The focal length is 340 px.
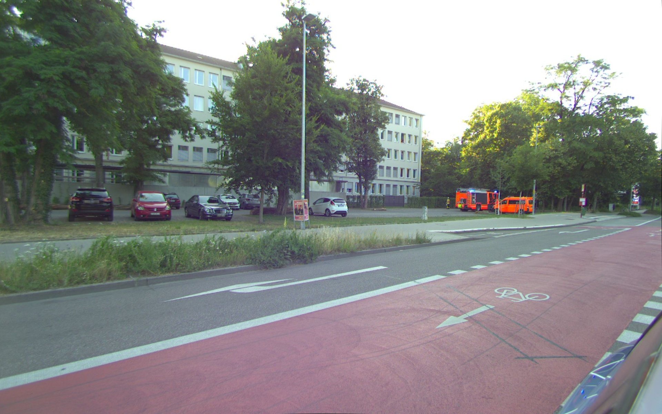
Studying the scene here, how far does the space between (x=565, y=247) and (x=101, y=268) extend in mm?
13301

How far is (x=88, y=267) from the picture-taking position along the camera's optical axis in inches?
247

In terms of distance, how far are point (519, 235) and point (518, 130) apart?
5075cm

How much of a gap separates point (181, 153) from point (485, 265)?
42290 mm

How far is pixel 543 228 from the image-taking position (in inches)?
801

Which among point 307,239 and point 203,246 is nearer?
point 203,246

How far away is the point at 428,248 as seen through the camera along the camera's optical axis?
442 inches

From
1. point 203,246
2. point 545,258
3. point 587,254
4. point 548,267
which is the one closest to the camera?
point 203,246

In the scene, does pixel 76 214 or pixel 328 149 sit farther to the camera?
pixel 328 149

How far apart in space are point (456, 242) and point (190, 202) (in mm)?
15571

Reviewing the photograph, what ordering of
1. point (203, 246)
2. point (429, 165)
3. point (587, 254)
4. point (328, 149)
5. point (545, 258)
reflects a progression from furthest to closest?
1. point (429, 165)
2. point (328, 149)
3. point (587, 254)
4. point (545, 258)
5. point (203, 246)

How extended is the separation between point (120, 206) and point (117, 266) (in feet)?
79.2

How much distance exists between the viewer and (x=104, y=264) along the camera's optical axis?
20.8ft

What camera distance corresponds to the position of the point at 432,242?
12.5m

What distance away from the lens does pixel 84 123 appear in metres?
12.2

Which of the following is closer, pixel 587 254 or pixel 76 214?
pixel 587 254

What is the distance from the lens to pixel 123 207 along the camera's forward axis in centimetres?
2722

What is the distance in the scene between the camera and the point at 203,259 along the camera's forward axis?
7360mm

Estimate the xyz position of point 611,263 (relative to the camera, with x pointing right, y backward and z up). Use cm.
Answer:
(714, -857, -146)

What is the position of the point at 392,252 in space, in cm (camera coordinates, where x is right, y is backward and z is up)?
(198, -1028, -142)

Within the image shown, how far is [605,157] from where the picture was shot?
4479cm

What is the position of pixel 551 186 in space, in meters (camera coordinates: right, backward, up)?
(31.34, -47.59, 2.24)

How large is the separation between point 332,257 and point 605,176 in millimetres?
53295
